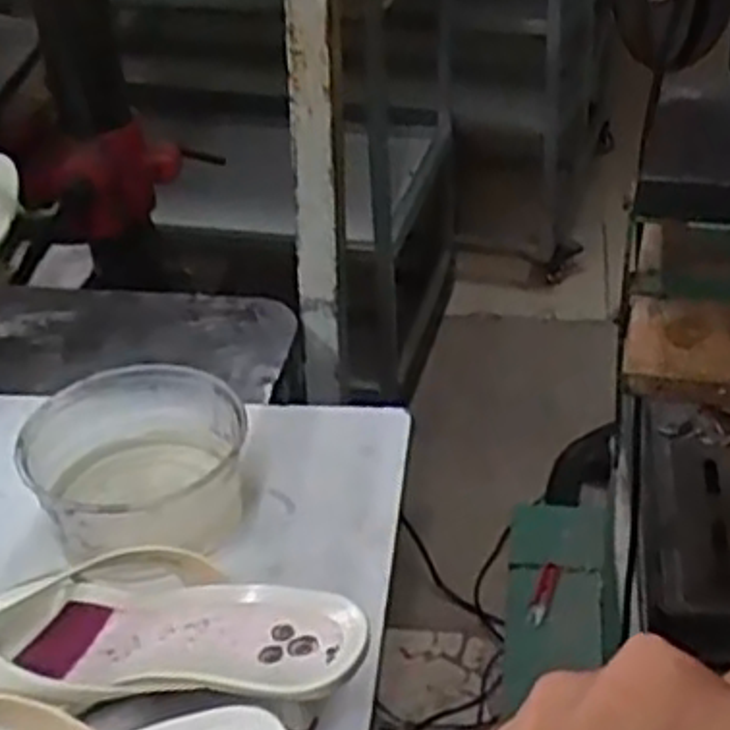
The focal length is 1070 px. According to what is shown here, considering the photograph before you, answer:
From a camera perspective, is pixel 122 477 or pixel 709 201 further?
pixel 122 477

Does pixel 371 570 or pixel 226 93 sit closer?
pixel 371 570

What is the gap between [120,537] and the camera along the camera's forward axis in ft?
1.851

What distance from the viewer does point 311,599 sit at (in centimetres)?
49.4

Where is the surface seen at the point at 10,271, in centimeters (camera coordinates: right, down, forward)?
(-39.0, -10.5, 122.0)

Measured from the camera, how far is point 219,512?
23.18 inches

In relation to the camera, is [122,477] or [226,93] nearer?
[122,477]

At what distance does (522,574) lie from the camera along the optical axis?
4.505 feet

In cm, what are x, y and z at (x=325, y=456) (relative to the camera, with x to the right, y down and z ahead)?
(-2.4, 5.5, 66.6)

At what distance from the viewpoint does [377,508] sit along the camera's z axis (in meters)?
0.619

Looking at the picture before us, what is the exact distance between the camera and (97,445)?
637 mm

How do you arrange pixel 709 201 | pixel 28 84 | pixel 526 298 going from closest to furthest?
pixel 709 201 → pixel 28 84 → pixel 526 298

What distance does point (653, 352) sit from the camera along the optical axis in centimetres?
60.9

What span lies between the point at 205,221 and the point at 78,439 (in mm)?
1043

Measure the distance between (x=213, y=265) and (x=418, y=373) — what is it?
714mm

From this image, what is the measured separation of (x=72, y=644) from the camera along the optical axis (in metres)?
0.548

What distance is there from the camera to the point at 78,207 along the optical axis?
3.682ft

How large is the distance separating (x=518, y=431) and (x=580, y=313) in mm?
352

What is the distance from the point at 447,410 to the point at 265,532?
1.301m

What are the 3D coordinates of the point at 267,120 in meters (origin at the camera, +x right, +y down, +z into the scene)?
(-0.191, -0.478, 2.096)

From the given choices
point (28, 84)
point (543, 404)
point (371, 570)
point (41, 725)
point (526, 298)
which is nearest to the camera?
point (41, 725)

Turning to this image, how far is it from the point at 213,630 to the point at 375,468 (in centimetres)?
18.0

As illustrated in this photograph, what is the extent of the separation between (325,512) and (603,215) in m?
1.897
